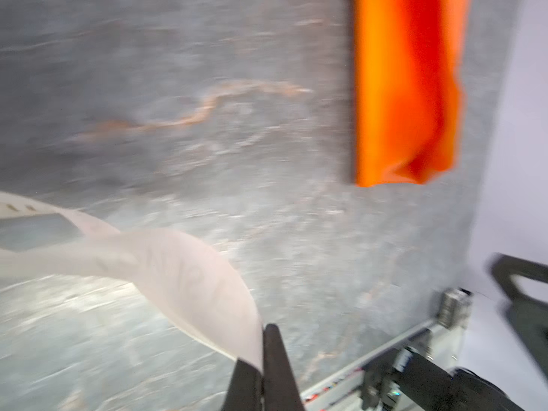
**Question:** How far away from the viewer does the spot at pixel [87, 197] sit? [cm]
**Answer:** 14.1 centimetres

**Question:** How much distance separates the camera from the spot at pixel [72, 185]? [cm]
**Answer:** 13.6 centimetres

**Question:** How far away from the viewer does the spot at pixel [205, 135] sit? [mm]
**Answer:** 177 millimetres

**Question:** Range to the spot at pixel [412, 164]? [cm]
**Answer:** 29.9 centimetres

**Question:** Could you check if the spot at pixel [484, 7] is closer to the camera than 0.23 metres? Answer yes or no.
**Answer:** no

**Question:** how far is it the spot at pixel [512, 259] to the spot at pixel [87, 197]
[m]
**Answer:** 0.271 metres

